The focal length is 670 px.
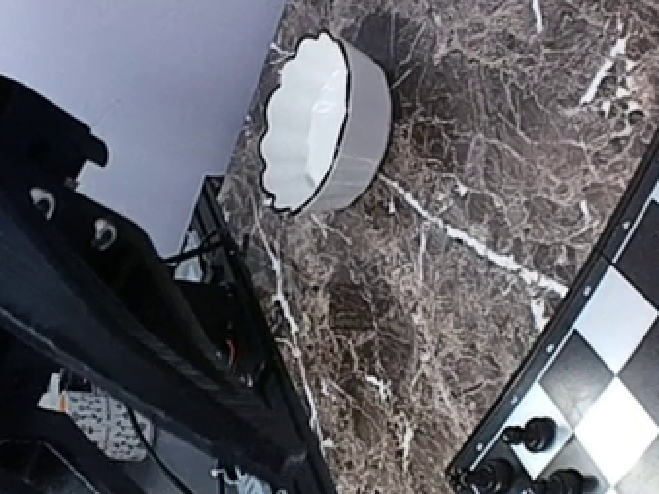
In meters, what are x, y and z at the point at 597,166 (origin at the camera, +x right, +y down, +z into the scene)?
(0.128, -0.037, 0.299)

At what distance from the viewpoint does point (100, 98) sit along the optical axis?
0.69m

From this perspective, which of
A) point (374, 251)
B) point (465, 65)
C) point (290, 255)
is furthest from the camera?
point (290, 255)

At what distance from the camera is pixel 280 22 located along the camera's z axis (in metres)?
0.66

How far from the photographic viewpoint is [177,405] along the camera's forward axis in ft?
0.31

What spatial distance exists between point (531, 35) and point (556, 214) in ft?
0.33

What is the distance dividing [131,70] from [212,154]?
0.15m

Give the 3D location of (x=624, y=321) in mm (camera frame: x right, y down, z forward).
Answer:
(122, 29, 256)

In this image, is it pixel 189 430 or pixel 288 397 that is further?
pixel 288 397

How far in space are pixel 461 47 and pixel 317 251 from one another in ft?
0.67

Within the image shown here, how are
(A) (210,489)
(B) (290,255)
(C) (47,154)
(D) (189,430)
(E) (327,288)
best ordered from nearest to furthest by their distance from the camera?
(D) (189,430) → (C) (47,154) → (E) (327,288) → (B) (290,255) → (A) (210,489)

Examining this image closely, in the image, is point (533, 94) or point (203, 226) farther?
point (203, 226)

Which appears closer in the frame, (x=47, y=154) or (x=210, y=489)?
(x=47, y=154)

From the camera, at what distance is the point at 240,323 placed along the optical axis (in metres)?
0.63

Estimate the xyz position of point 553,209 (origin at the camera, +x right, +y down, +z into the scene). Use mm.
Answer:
(112, -19, 322)

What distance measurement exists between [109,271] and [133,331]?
4.3 cm

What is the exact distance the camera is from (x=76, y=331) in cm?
9.6

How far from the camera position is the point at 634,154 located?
0.919ft

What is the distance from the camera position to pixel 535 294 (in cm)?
32.4

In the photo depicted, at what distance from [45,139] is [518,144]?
26.5 centimetres

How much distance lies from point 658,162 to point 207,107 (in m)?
0.58

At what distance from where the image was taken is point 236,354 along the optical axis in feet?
1.99

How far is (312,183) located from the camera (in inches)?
20.22
